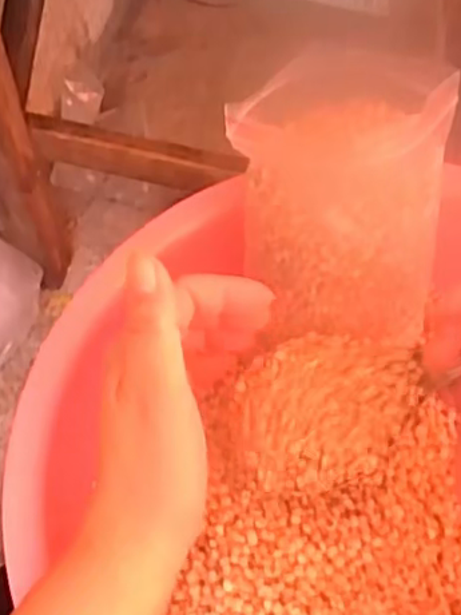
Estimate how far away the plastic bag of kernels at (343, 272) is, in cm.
35.7
